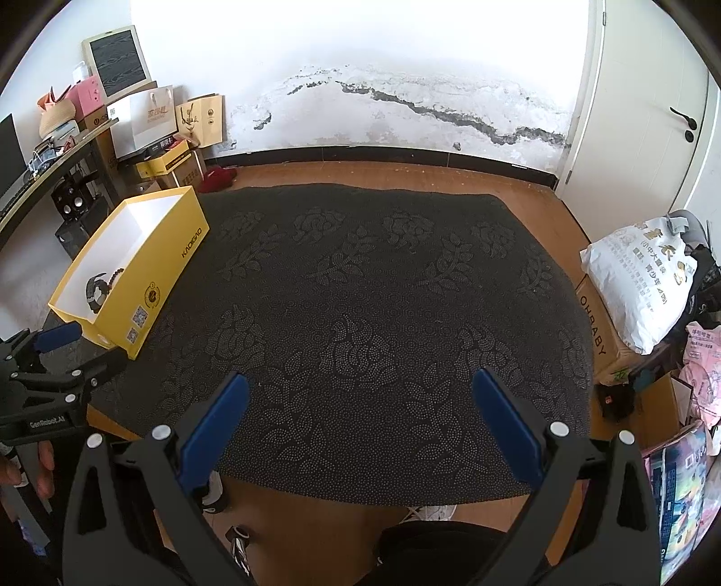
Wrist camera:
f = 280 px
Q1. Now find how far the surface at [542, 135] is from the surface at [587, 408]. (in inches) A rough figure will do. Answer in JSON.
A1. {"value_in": 69}

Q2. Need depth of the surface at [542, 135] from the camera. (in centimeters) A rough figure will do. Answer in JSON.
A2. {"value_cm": 125}

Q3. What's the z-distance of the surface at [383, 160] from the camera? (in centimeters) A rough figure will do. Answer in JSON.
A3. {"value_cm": 157}

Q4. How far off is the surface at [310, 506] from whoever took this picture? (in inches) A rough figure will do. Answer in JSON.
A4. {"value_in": 21}

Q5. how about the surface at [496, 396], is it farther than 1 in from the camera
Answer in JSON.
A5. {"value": true}

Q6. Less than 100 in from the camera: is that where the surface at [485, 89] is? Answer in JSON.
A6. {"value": true}

